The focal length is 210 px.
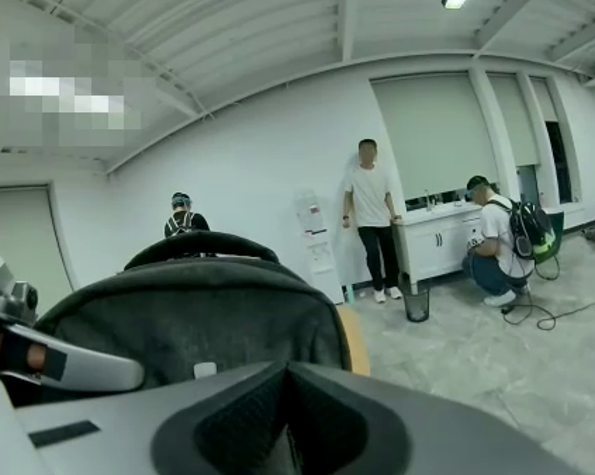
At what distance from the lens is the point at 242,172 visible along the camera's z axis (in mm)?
2431

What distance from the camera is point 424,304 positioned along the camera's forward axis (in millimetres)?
1460

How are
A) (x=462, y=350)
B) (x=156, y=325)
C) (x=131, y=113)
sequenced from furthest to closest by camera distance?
(x=131, y=113) → (x=462, y=350) → (x=156, y=325)

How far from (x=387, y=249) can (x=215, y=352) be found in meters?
2.171

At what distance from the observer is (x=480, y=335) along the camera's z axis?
106.9 centimetres

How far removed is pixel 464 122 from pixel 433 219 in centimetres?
153.8

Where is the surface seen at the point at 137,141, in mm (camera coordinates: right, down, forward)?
(-2193, -1402, 2445)

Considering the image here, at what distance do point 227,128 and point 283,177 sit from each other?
3.089 ft

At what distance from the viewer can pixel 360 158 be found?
2099 millimetres

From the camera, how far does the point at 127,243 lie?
108.14 inches

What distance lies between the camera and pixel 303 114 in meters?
2.275

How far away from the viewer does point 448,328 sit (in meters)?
1.261

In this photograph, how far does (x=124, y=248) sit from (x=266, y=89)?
9.637ft

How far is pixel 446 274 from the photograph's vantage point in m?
2.061

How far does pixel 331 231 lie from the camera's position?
2.371 metres

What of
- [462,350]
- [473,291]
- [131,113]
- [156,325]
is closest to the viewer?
[156,325]

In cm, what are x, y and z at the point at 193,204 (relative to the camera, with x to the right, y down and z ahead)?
(-131.1, -44.0, 254.1)

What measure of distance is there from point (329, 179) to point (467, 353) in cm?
200.0

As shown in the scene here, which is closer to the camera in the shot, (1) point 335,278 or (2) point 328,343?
(2) point 328,343

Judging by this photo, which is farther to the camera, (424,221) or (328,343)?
(424,221)

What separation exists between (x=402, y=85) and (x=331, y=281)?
2500mm

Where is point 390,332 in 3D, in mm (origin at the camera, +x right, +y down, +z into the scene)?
(711, 705, 1437)

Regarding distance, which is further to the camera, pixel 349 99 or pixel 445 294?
pixel 349 99
